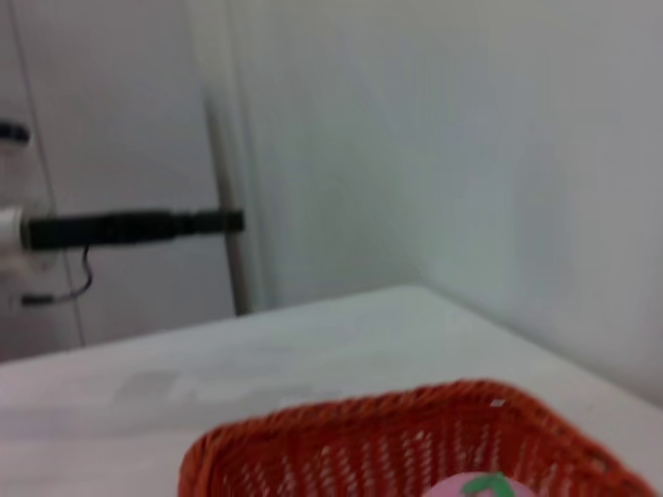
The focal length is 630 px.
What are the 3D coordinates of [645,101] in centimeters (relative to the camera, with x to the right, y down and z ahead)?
(25.3, -12.2, 52.2)

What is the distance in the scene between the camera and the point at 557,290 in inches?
25.76

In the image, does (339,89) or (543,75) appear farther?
(339,89)

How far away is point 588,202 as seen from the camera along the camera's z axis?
23.44 inches

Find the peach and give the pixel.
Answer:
(479, 487)

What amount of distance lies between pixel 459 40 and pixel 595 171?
240 mm

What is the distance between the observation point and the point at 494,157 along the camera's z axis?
704mm

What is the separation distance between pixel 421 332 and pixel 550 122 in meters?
0.28

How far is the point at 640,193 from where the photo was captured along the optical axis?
54.2 cm

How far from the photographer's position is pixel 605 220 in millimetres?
581

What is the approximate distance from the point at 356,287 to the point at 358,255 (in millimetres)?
65

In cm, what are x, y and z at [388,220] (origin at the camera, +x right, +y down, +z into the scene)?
(7.6, -4.5, 94.5)

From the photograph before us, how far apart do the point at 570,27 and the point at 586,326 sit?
28.6 cm

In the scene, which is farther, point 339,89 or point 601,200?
point 339,89

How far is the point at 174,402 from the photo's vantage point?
2.103ft

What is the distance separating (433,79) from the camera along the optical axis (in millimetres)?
780

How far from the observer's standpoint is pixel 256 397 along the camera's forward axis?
63.3cm
